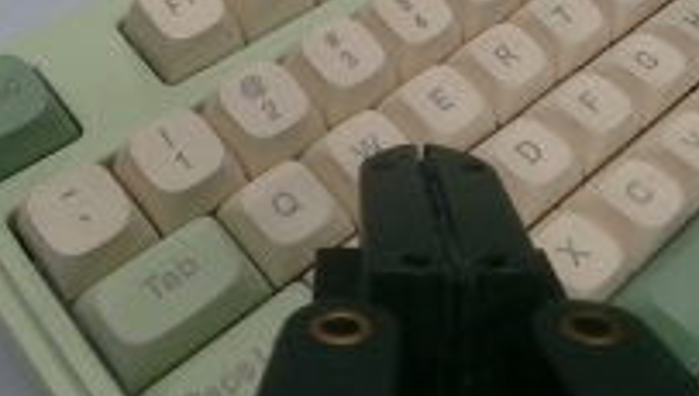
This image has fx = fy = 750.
**Question:** How far from the camera would you say the keyboard located at (573, 12) is, in millimetres? Just the number.
**Answer:** 159

**Question:** What distance separates the surface at (318, 208) from the camera, in millimetres? Just the number.
**Answer:** 130

**Question:** Pick the nearer of the surface at (308, 380) and the surface at (249, 273).
**Answer:** surface at (308, 380)

**Question:** Does the gap between the lens and the surface at (473, 356) exceed 40 millimeters?
**Answer:** yes

